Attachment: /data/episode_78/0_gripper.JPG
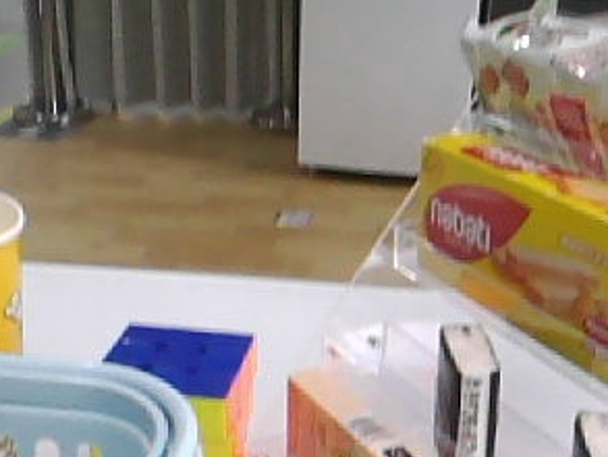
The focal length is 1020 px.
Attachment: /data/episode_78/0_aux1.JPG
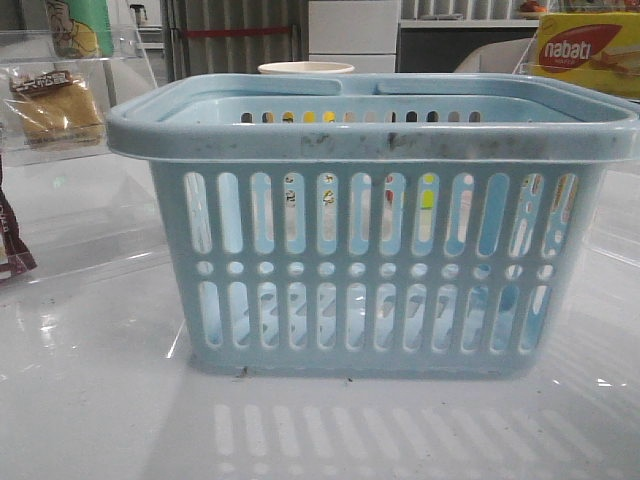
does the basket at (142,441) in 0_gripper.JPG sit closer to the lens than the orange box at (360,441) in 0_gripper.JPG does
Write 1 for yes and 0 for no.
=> 1
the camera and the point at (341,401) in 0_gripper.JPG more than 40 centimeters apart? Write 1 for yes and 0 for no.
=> 1
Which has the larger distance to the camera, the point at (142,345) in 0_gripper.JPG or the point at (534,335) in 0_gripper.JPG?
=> the point at (142,345) in 0_gripper.JPG
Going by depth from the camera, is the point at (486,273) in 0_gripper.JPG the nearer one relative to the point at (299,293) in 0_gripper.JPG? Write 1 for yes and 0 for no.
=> 1
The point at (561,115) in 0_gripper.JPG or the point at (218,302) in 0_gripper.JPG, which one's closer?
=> the point at (561,115) in 0_gripper.JPG
